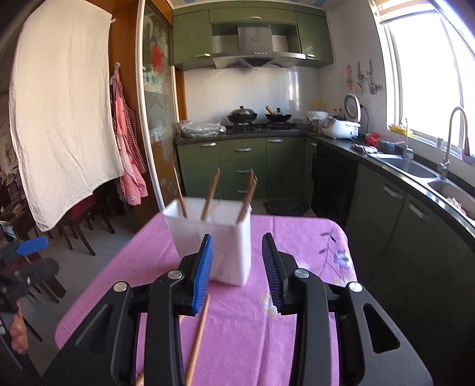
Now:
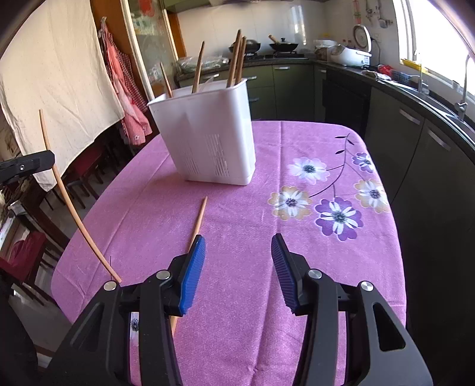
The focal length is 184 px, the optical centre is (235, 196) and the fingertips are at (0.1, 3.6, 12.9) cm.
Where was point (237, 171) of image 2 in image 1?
[236, 277]
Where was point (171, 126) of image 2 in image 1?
[182, 235]
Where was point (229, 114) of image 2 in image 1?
[235, 242]
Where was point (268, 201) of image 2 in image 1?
[260, 301]
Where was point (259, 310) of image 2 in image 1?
[253, 379]
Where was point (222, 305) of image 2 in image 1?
[225, 376]
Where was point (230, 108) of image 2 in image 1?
[237, 238]
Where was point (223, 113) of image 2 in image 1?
[231, 241]
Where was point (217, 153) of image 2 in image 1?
[221, 263]
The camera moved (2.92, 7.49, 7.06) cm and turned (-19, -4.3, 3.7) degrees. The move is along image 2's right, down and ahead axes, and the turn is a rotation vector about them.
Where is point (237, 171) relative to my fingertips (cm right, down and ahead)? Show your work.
In image 1: (236, 277)
Lens distortion: too large to triangulate
Estimated depth: about 27.4 cm
Right of the camera = (x - centre x) * depth / focal length = (237 - 235) * 27.4 / 184 = 0.3 cm
Down from the camera = (y - centre y) * depth / focal length = (171 - 196) * 27.4 / 184 = -3.7 cm
Offset = (right, down, depth) - fingertips = (0.3, -3.7, 27.4) - (0.1, 3.6, 12.9) = (0.2, -7.3, 14.5) cm
Would closing now pinch that exact spot? no
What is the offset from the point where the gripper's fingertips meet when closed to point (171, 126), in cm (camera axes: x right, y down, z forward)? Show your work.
In image 1: (182, 235)
Lens distortion: too large to triangulate
Estimated depth: about 24.1 cm
Right of the camera: about -9.4 cm
Down from the camera: about -10.2 cm
Offset = (right, down, depth) - fingertips = (-9.4, -10.2, 24.1) - (0.1, 3.6, 12.9) = (-9.5, -13.8, 11.2) cm
Would closing now pinch that exact spot? no
